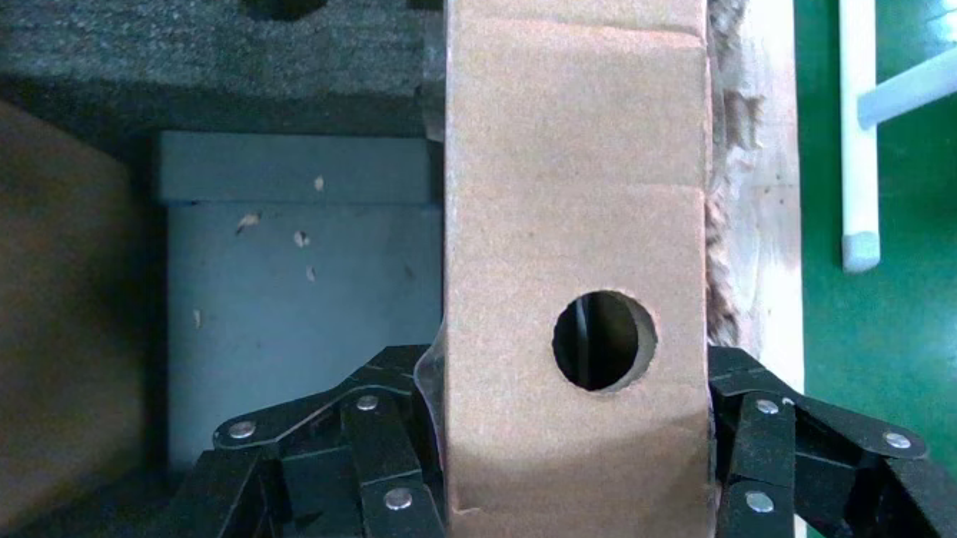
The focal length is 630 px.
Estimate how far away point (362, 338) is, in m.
0.408
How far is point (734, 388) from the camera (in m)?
0.124
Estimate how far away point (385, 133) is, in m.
0.380
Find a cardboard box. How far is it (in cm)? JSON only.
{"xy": [580, 488], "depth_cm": 11.6}
